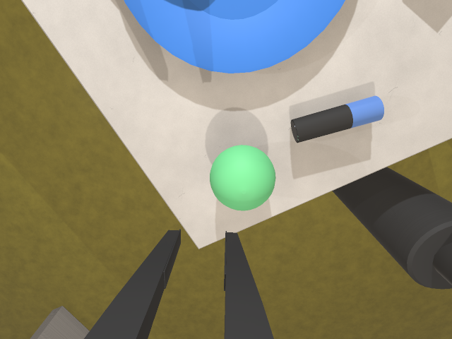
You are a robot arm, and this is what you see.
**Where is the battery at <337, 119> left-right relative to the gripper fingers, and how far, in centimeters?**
10.3 centimeters right to line up with the battery at <337, 119>.

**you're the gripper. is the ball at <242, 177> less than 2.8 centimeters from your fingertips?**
no

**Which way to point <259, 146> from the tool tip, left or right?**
Confirmed: right.

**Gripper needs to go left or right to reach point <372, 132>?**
Going by the photo, right.

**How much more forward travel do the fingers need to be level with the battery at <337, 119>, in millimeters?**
About 82 millimeters along the axis.

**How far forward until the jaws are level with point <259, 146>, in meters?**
0.105 meters along the approach axis.

